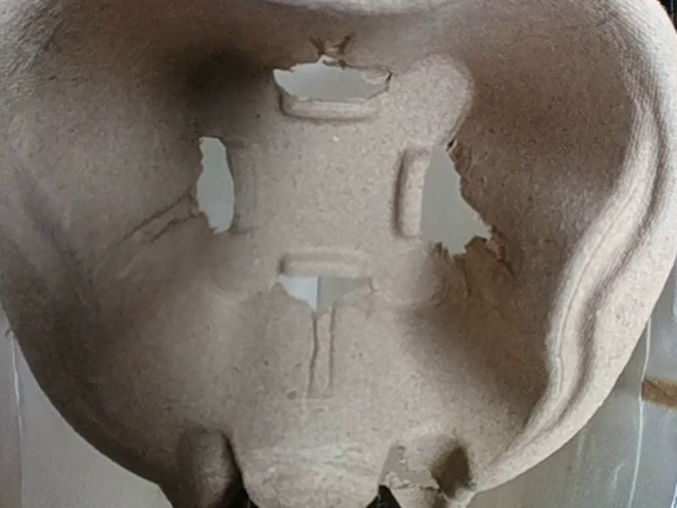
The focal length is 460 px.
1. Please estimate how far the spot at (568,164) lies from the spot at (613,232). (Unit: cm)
1.5
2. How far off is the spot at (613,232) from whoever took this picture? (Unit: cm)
6.7
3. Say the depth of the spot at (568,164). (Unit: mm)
74
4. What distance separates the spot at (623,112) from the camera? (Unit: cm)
6.1
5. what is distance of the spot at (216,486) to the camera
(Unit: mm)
78
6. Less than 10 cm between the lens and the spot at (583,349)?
yes
